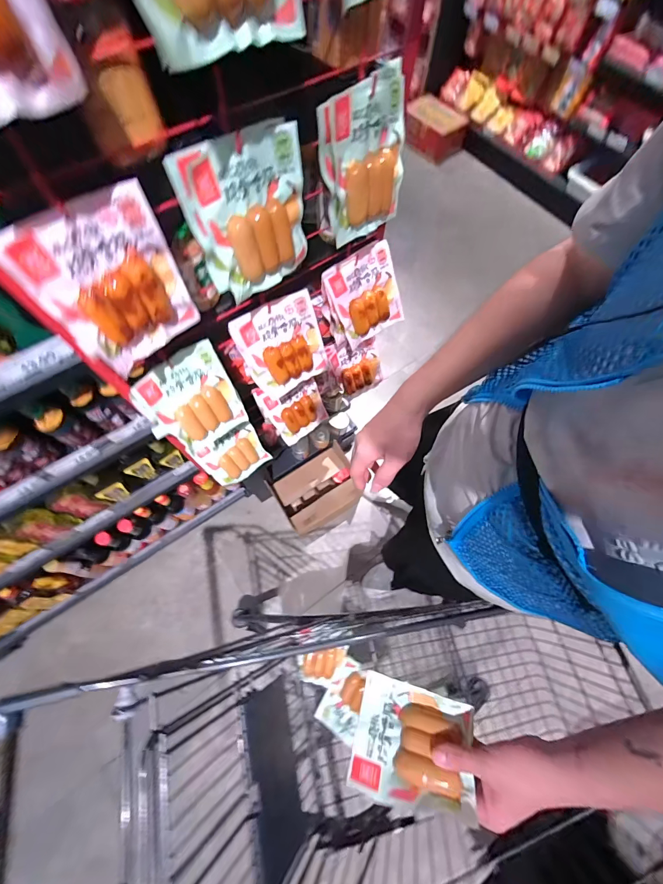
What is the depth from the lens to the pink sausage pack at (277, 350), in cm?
56.0
